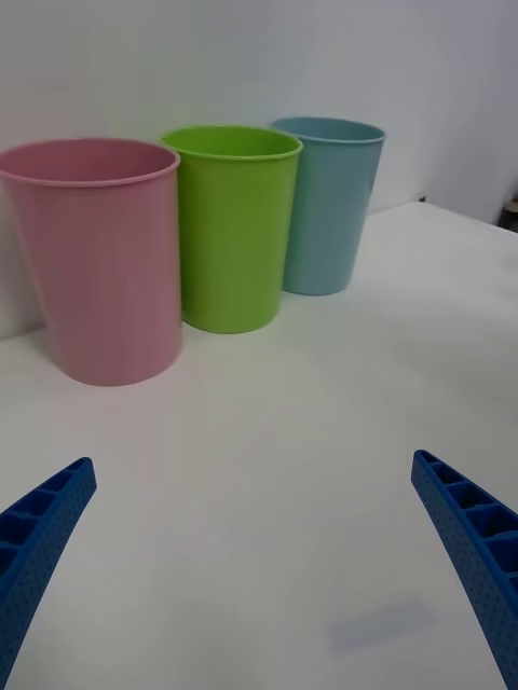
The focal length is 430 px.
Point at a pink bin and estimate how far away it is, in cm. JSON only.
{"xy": [103, 271], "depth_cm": 38.4}
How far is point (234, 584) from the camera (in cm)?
30.4
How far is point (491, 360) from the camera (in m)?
0.53
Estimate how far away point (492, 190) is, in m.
1.30
